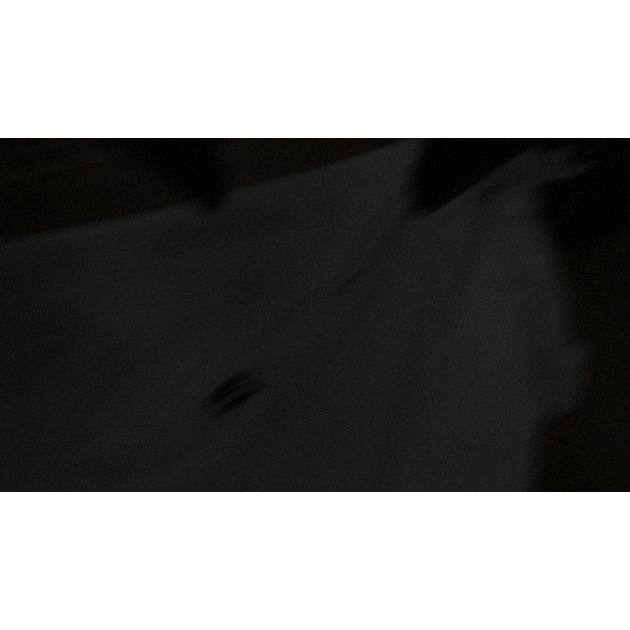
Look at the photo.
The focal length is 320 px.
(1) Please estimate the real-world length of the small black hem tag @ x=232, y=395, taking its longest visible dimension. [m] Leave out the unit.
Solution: 0.015
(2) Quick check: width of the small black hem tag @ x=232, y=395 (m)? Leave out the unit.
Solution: 0.011
